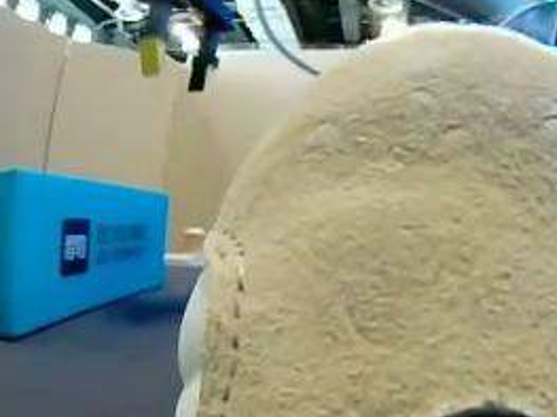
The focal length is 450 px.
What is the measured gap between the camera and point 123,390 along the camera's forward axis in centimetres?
24.4

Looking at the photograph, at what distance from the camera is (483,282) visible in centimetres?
5.5

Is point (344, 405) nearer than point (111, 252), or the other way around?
point (344, 405)

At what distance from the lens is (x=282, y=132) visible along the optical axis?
0.072m

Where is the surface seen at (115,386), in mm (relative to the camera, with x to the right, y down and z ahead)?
(-106, 102, 251)

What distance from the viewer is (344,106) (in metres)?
0.068

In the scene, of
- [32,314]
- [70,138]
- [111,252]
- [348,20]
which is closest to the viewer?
[32,314]

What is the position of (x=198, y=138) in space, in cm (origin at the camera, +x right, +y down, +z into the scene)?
(-49.2, -43.2, 267.1)

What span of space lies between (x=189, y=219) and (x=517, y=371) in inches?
103.70

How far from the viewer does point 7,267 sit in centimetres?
33.0

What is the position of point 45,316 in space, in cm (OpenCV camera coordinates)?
(-22.3, 8.3, 37.4)

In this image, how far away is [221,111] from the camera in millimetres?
2637

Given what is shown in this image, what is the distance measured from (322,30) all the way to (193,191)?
162.57 inches

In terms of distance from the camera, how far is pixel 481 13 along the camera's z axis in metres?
0.595

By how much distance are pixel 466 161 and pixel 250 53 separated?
2726 mm

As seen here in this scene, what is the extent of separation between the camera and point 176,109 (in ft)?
9.023

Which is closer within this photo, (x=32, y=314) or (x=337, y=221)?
(x=337, y=221)

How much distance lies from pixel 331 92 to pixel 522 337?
4.7 cm

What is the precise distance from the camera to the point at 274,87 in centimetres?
253.5

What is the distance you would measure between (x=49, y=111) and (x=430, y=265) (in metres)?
2.650

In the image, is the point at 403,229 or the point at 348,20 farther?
the point at 348,20

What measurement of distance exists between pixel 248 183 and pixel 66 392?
0.230 m

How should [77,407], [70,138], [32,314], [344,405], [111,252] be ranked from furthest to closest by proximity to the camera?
[70,138]
[111,252]
[32,314]
[77,407]
[344,405]
